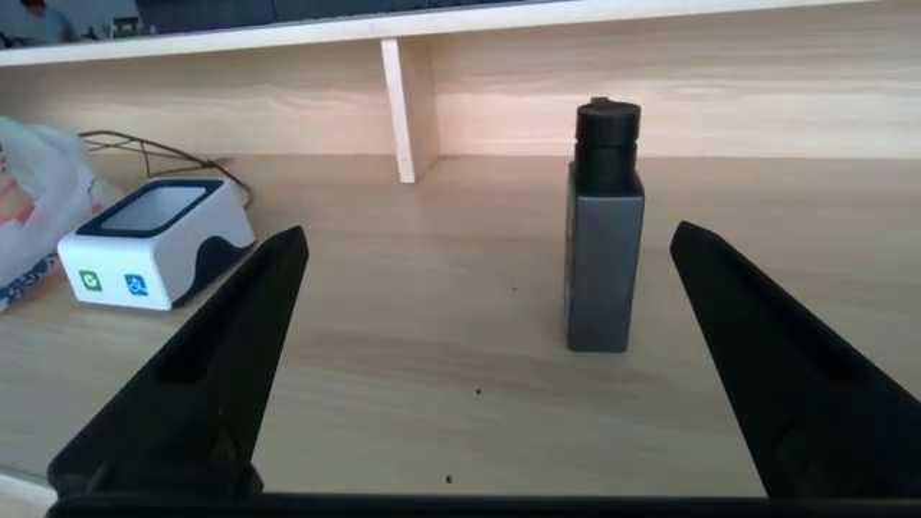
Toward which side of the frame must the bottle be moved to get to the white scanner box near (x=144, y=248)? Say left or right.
left

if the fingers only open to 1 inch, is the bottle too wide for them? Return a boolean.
True

